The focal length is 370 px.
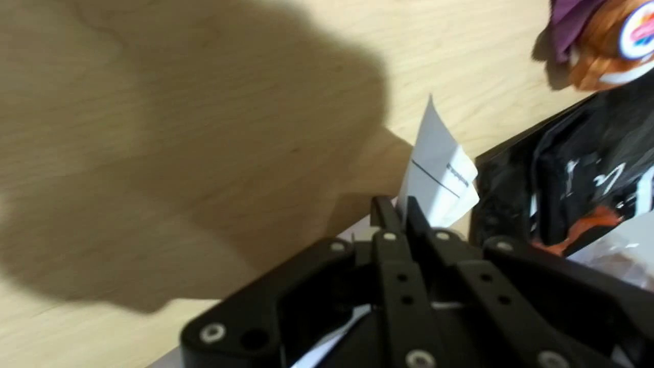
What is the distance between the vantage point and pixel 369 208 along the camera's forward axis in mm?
336

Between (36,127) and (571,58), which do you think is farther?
(571,58)

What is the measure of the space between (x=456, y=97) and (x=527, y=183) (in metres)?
0.157

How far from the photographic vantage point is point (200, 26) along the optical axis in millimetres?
192

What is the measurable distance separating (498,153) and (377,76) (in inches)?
7.21

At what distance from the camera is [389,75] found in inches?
10.33

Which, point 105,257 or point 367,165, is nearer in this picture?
point 105,257

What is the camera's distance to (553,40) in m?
0.317

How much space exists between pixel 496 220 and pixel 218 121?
0.321m

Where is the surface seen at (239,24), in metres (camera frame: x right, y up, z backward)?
(-0.048, 0.085, -0.199)

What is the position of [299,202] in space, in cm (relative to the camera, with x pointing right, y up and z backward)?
(-2.3, -1.4, -29.4)

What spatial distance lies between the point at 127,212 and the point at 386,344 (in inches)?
8.27

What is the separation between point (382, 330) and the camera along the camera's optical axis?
80 mm

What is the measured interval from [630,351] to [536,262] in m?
0.029

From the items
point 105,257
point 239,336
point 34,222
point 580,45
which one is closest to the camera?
point 239,336

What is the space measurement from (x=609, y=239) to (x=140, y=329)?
66.5 cm

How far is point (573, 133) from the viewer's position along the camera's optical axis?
37.5 centimetres

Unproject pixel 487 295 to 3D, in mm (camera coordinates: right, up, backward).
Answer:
(38, -27, -91)

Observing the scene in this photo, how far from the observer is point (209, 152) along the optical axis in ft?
0.768

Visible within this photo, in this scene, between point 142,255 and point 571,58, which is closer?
point 142,255

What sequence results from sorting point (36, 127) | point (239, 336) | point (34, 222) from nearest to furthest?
point (239, 336), point (36, 127), point (34, 222)

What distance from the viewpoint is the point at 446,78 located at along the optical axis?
0.945 feet

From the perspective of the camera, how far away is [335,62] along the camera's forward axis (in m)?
0.238
